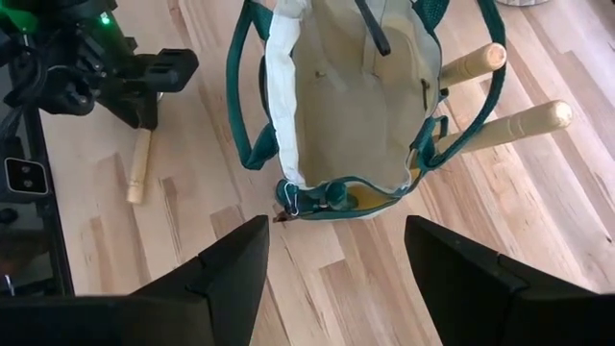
- Describe the wooden handle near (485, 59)'s position with the gripper's fingertips as the reference point: three values x, y, z in millimetres, camera axes x right, y down, z forward.
= (96, -89, 83)
